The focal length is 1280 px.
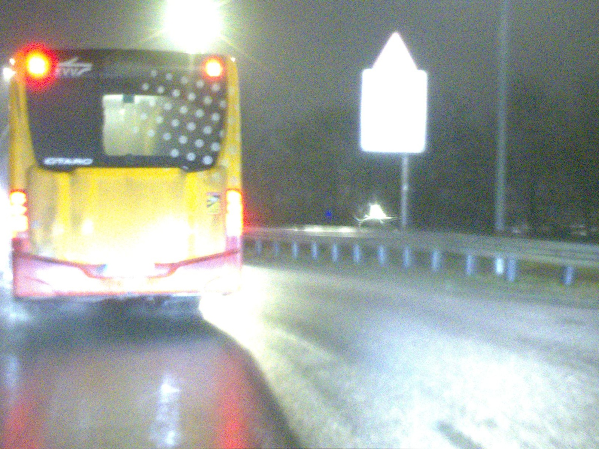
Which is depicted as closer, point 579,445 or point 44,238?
point 579,445

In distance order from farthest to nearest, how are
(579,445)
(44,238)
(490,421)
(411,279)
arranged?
(411,279) > (44,238) > (490,421) > (579,445)

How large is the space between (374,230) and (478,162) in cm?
247

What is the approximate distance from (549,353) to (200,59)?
15.3 ft

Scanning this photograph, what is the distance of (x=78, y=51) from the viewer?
13199mm

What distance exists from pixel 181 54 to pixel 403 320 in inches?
163

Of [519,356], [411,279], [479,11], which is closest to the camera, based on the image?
[519,356]

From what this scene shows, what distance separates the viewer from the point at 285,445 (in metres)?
7.76

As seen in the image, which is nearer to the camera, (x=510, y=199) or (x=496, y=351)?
(x=496, y=351)

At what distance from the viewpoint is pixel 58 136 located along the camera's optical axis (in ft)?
43.3

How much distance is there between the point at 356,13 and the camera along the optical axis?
25.4 m

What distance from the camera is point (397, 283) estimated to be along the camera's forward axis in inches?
838

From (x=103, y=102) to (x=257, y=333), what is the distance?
2965 mm

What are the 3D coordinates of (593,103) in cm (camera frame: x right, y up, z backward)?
(1622, 663, -7078)

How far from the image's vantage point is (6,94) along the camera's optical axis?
1310 cm

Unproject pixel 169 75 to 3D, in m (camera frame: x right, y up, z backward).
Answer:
(-1.37, 1.56, -13.45)

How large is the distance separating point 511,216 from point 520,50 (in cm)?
286

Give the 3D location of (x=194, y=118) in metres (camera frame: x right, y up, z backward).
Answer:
(-1.10, 1.10, -13.47)

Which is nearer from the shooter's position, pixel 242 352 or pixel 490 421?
pixel 490 421

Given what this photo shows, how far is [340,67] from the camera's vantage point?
1007 inches

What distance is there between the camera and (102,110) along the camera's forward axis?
1323 cm

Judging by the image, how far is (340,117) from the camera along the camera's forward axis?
25.6 metres

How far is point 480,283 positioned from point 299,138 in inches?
298
